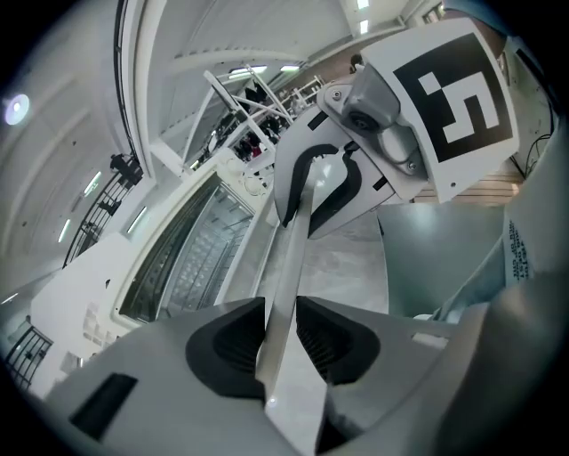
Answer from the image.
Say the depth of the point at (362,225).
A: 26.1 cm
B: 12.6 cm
A

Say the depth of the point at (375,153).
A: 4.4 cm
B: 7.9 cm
B

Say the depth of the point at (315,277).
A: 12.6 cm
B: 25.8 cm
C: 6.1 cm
B

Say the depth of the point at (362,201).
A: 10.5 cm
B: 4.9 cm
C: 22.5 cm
A

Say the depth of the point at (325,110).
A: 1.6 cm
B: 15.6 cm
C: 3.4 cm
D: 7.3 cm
D

